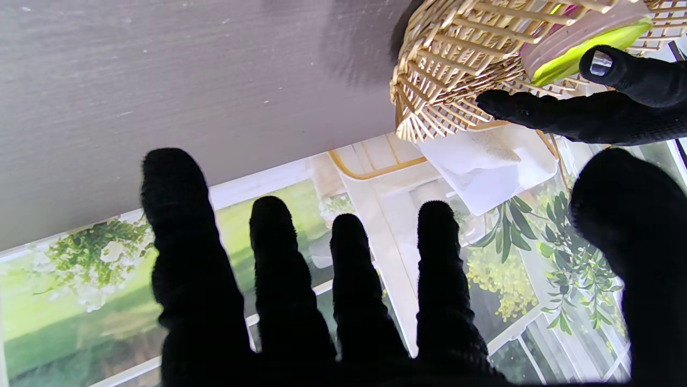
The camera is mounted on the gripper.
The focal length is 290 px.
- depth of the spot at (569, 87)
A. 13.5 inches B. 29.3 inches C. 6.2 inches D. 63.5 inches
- A.
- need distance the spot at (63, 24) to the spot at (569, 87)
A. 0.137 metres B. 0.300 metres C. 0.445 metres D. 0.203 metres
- C.
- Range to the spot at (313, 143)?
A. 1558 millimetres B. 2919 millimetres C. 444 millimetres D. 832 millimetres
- C.
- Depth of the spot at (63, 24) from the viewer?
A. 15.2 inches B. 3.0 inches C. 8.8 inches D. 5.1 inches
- D.
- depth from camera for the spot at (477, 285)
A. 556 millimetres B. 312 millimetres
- A.
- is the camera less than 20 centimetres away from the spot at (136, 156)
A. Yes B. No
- B.
